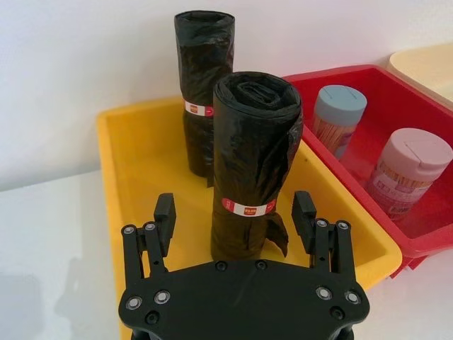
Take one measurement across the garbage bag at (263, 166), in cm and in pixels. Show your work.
True span ≈ 4.5 cm
Edge pixels: (214, 165), (290, 167)
Span in the image = √((290 - 214)² + (167 - 165)²) = 76 px
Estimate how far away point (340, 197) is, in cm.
21.6
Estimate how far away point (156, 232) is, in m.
0.146
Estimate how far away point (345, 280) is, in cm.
10.6
